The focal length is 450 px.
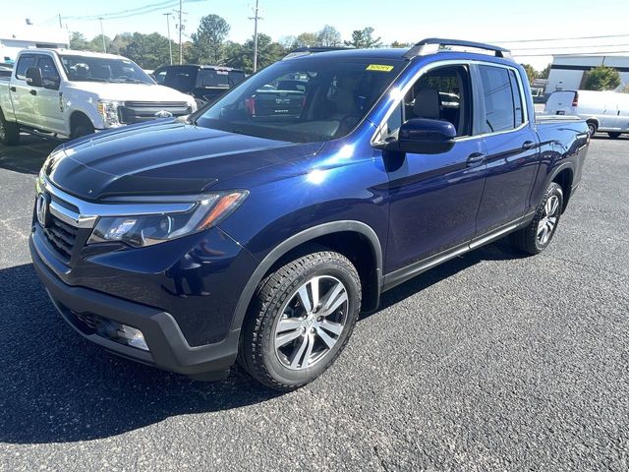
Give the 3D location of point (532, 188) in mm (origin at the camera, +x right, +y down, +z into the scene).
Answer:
(1975, -432, 4113)

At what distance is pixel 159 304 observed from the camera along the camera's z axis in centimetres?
192

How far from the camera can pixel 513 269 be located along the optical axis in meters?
4.35

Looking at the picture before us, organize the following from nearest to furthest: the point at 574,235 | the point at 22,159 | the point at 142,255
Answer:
the point at 142,255 → the point at 574,235 → the point at 22,159

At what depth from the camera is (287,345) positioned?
2.48 metres

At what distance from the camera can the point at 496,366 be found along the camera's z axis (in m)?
2.82

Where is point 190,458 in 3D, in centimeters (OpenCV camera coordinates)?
(-56, 100, 203)

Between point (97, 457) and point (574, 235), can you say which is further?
point (574, 235)

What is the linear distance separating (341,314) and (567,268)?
9.69 ft

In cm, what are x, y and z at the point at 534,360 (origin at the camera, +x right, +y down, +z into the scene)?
(141, 80, 290)

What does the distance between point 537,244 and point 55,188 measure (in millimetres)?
4249

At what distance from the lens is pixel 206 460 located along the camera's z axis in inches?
79.7

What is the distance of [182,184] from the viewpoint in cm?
202

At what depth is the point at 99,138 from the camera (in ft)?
9.46

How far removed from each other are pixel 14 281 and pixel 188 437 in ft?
7.36

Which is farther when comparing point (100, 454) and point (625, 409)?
point (625, 409)

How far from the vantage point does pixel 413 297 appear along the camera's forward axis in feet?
12.0

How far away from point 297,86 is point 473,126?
1.32 m

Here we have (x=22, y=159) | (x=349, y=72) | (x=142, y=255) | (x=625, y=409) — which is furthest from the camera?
(x=22, y=159)

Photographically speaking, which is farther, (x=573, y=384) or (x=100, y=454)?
(x=573, y=384)

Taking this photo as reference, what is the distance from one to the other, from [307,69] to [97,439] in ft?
8.86

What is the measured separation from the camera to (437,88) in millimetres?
3223

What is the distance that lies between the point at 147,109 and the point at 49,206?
523 centimetres
